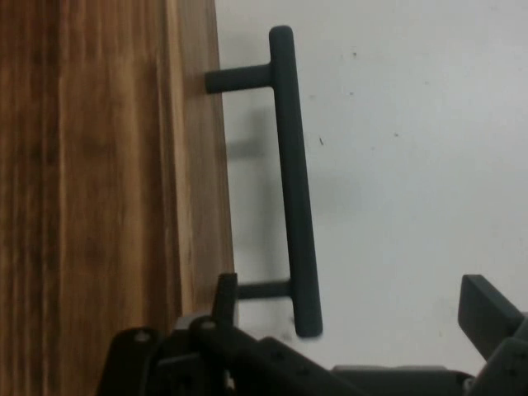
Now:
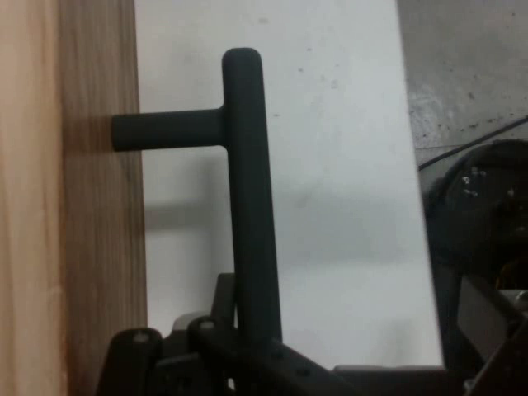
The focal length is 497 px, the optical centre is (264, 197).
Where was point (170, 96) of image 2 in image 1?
[486, 29]
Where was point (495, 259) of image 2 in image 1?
out of view
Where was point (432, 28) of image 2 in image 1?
out of view
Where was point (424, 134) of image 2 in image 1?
out of view
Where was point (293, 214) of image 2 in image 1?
out of view
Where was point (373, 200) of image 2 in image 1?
out of view
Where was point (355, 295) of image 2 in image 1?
out of view
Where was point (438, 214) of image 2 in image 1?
out of view
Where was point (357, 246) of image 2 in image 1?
out of view
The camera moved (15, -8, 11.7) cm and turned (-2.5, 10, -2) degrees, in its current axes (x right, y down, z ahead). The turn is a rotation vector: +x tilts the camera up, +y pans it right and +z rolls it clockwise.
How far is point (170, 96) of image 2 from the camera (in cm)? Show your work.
Same point in image 1: (486, 29)
Lens distortion: small
Corrected for the turn = (486, 29) rotated by (2.5, -10, 2) degrees = (397, 21)
Parallax in x = 397 - 170 = 227 px
Pixels from centre = 397 - 264 = 133 px
Depth = (focal length * move right - pixels from centre * move ahead) / parallax = (497 * 15 - 133 * 11.7) / 227 = (7455 - 1556.1) / 227 = 5898.9 / 227 = 26.0 cm
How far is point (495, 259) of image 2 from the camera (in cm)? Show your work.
Same point in image 1: out of view, so can't triangulate
Depth ≈ 67.8 cm
